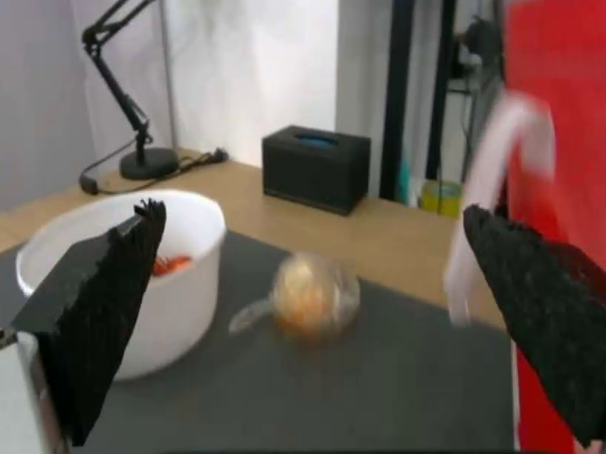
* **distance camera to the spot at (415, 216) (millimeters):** 730
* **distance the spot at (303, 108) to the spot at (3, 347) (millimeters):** 817
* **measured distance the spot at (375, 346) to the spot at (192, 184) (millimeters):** 570
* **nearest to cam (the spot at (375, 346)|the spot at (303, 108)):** spot at (375, 346)
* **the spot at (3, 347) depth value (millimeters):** 65
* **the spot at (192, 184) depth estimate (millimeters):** 857
